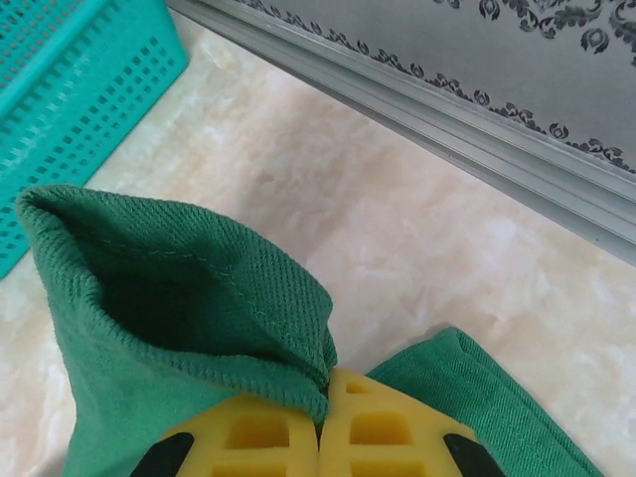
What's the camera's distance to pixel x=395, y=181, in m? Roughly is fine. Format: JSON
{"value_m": 0.26}
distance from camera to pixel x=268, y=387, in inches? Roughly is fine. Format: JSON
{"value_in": 3}
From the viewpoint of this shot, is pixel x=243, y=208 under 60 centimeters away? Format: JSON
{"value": true}
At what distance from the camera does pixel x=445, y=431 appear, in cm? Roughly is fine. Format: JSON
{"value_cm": 6}
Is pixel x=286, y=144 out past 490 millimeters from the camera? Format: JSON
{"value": false}
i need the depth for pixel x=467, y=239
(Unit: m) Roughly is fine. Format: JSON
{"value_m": 0.23}
